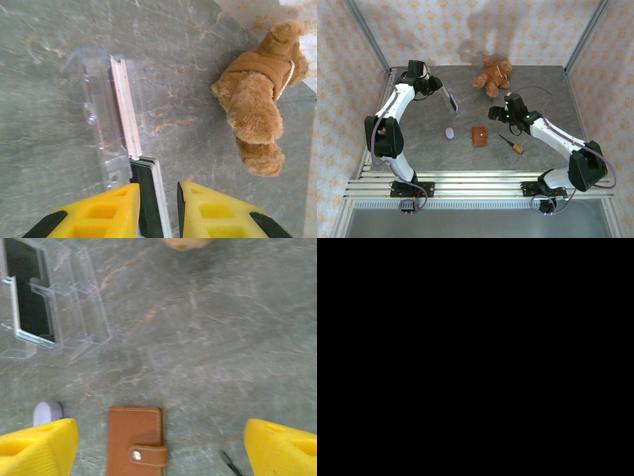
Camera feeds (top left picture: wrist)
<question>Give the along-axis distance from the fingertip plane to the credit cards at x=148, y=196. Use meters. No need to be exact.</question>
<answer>Approx. 0.07 m</answer>
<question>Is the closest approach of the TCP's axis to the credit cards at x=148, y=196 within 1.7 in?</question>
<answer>No</answer>
